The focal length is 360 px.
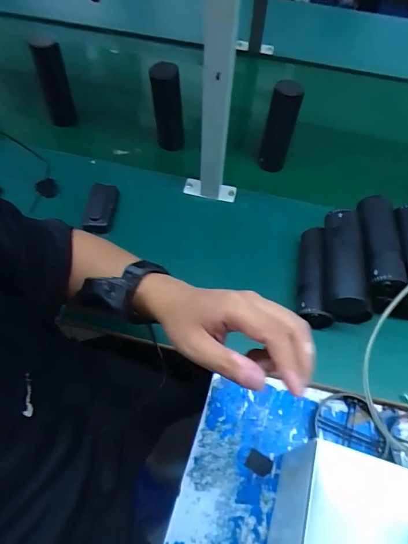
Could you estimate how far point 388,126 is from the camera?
3.617 ft

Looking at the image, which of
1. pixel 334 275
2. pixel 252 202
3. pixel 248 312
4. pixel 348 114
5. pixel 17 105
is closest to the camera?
pixel 248 312

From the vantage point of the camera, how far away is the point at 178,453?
1.143 meters

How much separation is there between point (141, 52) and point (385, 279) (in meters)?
0.926

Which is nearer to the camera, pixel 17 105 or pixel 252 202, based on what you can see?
pixel 252 202

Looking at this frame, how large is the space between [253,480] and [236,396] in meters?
0.108

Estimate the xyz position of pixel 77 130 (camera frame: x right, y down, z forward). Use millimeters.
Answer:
(-285, -320, 822)

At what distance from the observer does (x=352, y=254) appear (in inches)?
21.13

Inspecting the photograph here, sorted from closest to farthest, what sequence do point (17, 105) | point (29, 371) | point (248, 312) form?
point (248, 312) → point (29, 371) → point (17, 105)

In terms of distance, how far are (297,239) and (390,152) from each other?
0.388 m

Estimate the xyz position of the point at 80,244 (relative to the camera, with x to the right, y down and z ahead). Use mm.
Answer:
(-159, -35, 469)

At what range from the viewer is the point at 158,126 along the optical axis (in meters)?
0.738

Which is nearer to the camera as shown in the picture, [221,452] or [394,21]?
[221,452]

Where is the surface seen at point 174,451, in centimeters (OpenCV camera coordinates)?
(-9.2, 56.5, 114.5)

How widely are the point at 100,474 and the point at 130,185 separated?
0.485 m

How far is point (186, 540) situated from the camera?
44.4 cm

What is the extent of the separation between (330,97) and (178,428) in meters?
1.124

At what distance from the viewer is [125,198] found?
679 millimetres

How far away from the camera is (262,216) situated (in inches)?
26.18

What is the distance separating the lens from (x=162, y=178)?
0.718 metres

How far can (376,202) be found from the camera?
57.4 centimetres

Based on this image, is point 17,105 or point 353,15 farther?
point 353,15

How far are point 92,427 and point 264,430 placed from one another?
238 mm
